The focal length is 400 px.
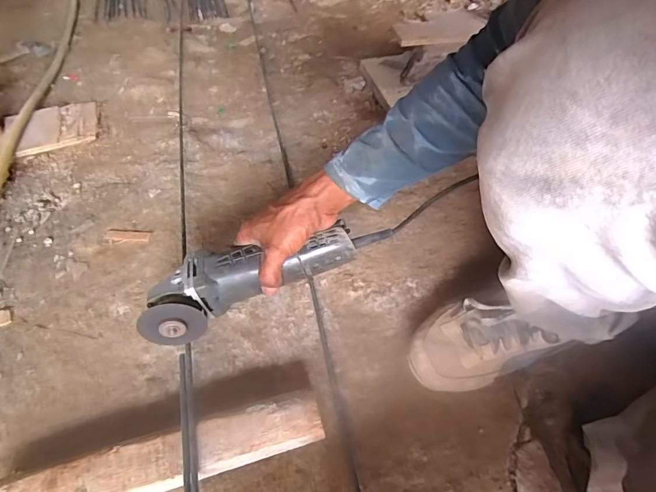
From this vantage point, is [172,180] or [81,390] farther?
[172,180]

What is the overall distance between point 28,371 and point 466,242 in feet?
2.080

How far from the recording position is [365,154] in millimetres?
411

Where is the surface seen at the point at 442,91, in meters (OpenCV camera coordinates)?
(0.109, -0.147, 0.383)

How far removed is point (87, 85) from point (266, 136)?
569 mm

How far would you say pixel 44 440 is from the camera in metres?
0.467

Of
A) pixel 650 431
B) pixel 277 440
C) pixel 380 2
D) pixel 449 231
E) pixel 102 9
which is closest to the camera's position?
pixel 277 440

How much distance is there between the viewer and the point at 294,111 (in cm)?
101.7

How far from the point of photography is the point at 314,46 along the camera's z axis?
1351 mm

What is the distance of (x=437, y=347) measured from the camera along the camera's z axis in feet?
1.525

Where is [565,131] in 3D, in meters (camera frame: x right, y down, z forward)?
(0.086, -0.042, 0.146)

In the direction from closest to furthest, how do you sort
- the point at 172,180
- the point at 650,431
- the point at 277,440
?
1. the point at 277,440
2. the point at 650,431
3. the point at 172,180

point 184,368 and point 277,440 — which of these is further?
point 184,368

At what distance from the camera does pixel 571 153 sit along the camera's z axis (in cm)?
14.8

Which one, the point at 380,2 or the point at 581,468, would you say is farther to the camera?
the point at 380,2

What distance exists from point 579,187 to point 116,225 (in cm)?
71.4

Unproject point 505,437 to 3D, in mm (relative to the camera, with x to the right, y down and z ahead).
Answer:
(195, 210, 441)

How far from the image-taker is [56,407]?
493 millimetres

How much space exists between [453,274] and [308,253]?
23.1 cm

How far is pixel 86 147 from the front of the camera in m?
0.899

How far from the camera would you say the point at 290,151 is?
2.793 feet

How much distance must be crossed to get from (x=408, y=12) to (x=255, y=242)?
151.1 centimetres

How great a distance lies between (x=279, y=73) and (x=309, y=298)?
84.0cm
